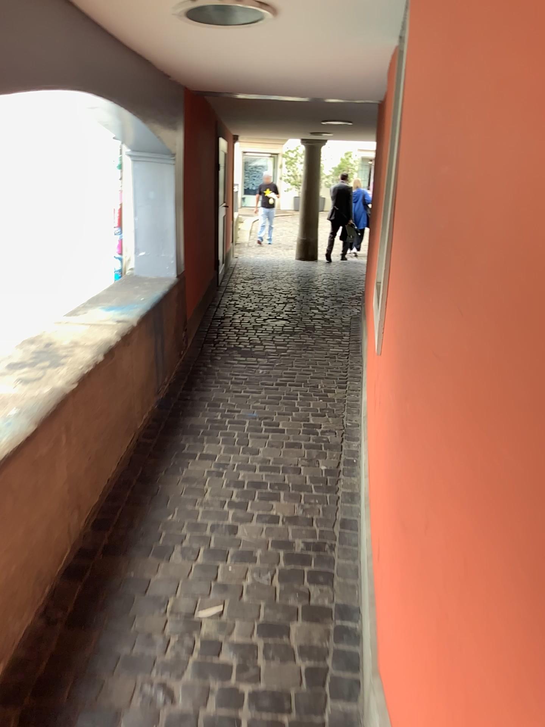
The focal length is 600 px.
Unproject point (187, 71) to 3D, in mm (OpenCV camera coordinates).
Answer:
(-482, -1630, 3465)

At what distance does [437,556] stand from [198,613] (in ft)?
3.77

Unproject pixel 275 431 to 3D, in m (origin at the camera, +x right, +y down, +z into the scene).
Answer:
(0.02, 0.43, 3.39)

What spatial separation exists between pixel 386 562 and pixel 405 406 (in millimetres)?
479

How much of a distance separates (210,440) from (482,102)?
8.62ft

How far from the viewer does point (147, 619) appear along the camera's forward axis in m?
1.90

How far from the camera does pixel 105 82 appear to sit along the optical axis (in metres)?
2.60

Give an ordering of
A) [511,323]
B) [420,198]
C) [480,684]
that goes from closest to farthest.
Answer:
[511,323], [480,684], [420,198]

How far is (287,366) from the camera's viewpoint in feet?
14.9

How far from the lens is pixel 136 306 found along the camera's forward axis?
345 centimetres

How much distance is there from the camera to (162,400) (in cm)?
379

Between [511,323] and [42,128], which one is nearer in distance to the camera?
[511,323]

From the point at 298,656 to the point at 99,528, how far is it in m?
0.98

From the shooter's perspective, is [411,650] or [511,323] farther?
[411,650]

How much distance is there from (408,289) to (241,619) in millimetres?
1201

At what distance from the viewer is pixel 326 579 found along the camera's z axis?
2115 millimetres

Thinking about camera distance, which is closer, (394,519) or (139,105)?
(394,519)

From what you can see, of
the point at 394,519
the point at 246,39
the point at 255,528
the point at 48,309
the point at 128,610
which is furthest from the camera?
the point at 48,309

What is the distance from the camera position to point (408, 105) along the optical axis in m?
1.36

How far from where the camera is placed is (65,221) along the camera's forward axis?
462 centimetres

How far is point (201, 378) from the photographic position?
4.28m

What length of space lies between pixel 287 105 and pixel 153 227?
4.99ft

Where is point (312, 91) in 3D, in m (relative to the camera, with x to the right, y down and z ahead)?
(0.29, -1.89, 4.31)
